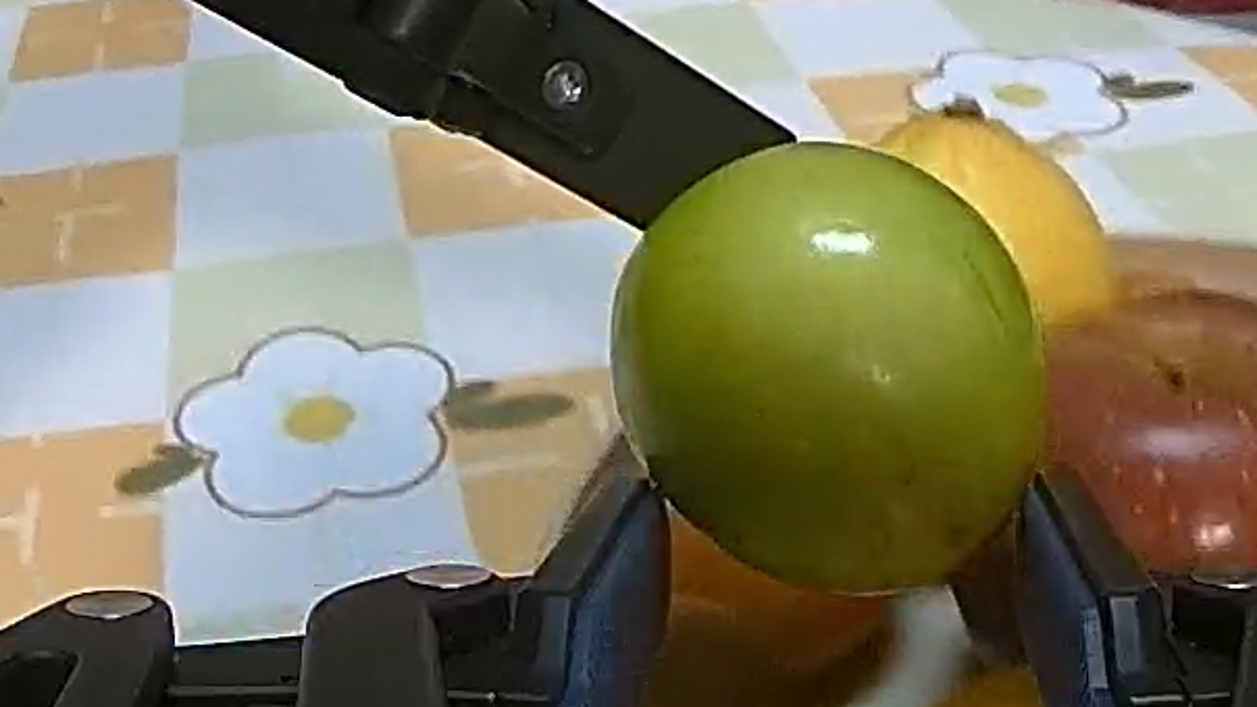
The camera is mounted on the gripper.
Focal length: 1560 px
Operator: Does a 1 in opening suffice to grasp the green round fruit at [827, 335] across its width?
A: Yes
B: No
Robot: B: No
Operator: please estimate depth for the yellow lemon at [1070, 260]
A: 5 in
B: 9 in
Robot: B: 9 in
